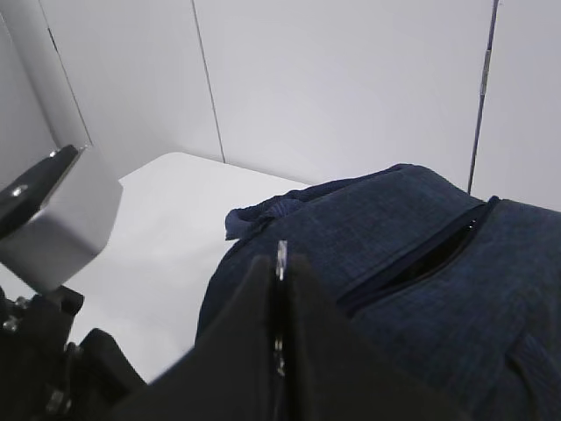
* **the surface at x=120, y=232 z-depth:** 58 cm
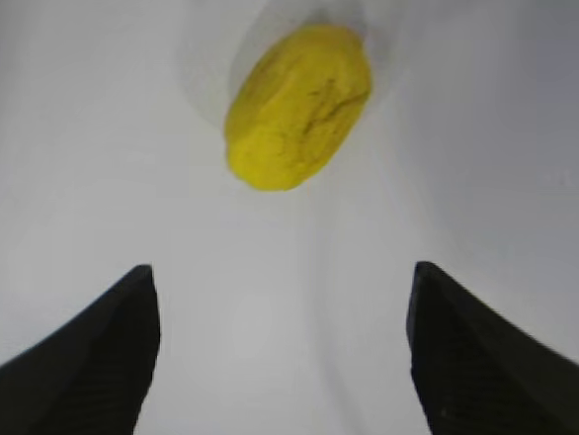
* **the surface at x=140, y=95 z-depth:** 24 cm
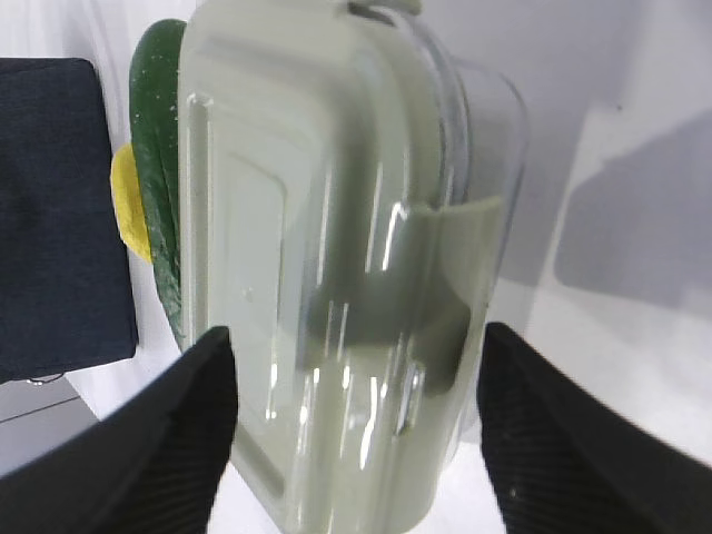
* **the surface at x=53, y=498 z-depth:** 6 cm
